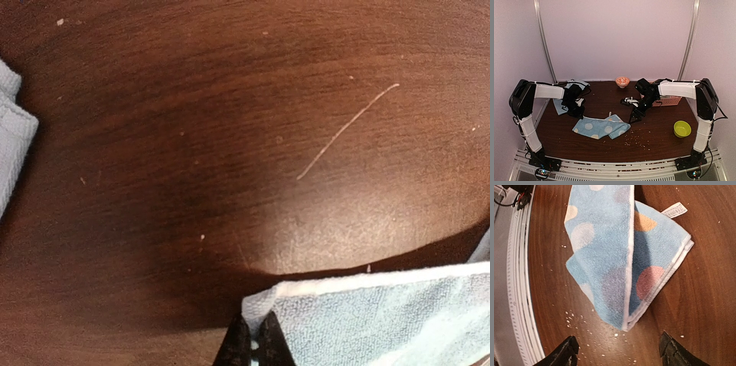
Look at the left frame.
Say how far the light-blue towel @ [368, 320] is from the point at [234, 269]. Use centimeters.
6.9
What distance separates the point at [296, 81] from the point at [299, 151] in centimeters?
2.3
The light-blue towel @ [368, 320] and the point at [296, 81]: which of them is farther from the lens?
light-blue towel @ [368, 320]
